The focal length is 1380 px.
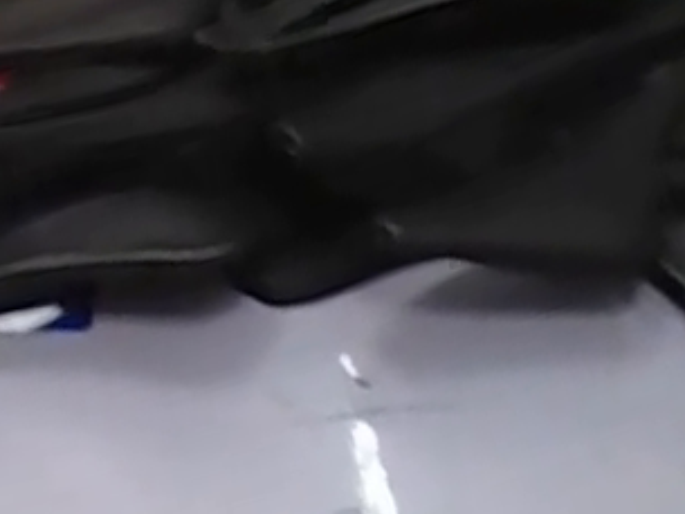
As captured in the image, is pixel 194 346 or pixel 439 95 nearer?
pixel 194 346

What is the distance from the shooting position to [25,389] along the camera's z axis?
0.431 m

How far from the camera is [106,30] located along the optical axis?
1.762 ft

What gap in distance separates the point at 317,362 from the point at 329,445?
0.038 metres

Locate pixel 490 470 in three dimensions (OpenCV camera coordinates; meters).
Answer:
(0.044, 0.064, 0.417)

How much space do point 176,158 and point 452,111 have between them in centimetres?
11.0

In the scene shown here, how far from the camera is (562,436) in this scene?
0.434 meters

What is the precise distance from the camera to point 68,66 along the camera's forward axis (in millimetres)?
522

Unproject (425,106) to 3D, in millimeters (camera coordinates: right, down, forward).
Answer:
(29, -54, 510)

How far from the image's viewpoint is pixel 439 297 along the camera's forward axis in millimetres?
483

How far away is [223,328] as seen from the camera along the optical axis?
1.521 ft

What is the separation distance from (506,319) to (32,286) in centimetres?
16.1

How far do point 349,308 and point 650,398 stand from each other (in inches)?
4.01

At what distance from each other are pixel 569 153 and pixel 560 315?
67 millimetres

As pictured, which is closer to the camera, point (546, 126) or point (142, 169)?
point (142, 169)

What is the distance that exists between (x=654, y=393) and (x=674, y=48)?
0.167 meters

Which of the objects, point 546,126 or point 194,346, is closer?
point 194,346

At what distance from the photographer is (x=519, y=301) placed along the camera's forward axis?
1.597 ft

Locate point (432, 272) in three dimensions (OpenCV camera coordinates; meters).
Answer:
(0.031, 0.006, 0.488)

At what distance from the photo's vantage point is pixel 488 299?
48.5 cm

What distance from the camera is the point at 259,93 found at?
48.4 centimetres
